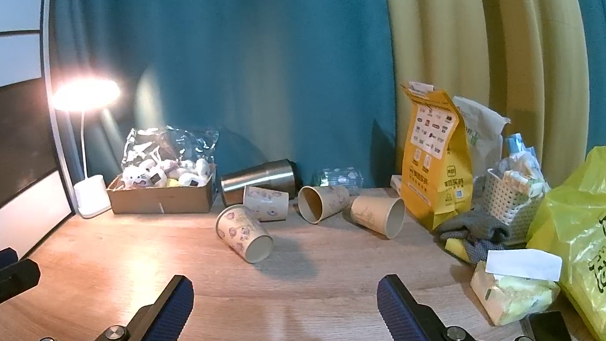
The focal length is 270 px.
How long does the paper cup near (238, 227) measure from end to end? Measure in cm. Answer in a sentence.
The overall length of the paper cup near (238, 227) works out to 10.3 centimeters.
Quick check: width of the paper cup near (238, 227)? Measure in cm. Answer in a sentence.
The paper cup near (238, 227) is approximately 5.9 centimeters in width.
